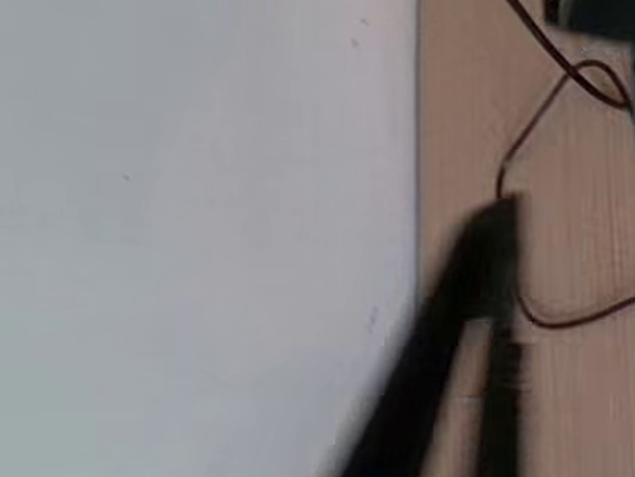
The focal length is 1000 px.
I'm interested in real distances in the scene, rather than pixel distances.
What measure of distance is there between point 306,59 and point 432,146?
94mm

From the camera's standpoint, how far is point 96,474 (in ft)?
1.585

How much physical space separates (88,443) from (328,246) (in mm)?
173

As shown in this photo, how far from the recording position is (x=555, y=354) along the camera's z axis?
52.8 cm

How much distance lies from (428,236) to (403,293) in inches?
1.50

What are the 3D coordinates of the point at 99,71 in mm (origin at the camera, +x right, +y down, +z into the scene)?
(-99, -79, 524)

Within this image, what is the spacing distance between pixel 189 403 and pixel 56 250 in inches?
3.75

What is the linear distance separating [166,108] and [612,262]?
0.239m

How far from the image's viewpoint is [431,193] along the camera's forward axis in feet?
2.065

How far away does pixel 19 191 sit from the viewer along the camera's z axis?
48.8cm

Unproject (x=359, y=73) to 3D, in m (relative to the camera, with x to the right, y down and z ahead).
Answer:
(0.027, -0.101, 0.630)

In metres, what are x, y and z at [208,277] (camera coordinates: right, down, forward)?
(-0.052, 0.020, 0.538)

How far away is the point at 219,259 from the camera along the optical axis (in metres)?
0.544

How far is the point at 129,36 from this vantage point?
0.538 meters

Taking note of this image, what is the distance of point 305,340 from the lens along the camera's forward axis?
56.7 centimetres

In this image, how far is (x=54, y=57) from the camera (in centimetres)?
51.1

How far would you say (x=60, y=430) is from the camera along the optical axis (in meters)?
0.478
